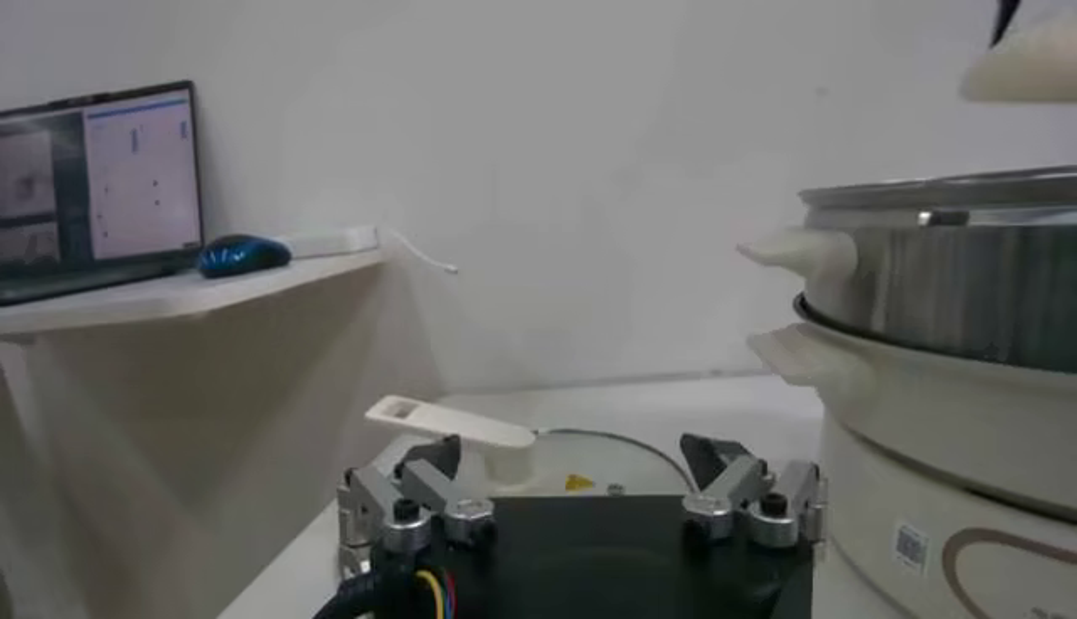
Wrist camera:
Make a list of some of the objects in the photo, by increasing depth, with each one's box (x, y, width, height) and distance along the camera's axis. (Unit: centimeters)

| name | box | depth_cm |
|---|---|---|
| white electric steamer pot | [740, 168, 337, 449] | 23.5 |
| blue computer mouse | [197, 234, 94, 45] | 54.9 |
| white power strip | [274, 225, 105, 34] | 70.7 |
| black laptop | [0, 82, 204, 222] | 85.7 |

